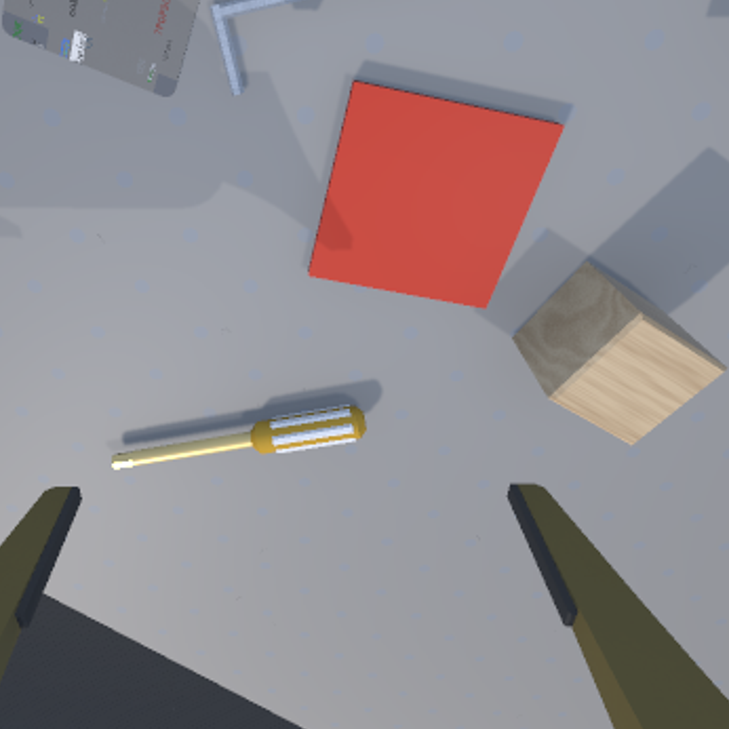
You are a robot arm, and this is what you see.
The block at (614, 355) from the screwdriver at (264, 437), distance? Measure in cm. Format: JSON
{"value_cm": 13.1}

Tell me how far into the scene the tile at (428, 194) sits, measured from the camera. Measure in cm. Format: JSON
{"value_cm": 18.2}

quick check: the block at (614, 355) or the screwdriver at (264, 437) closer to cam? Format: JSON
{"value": "block"}

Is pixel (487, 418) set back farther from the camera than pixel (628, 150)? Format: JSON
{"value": true}

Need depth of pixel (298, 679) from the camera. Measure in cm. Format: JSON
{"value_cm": 36.5}

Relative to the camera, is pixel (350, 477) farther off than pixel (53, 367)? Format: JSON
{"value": true}

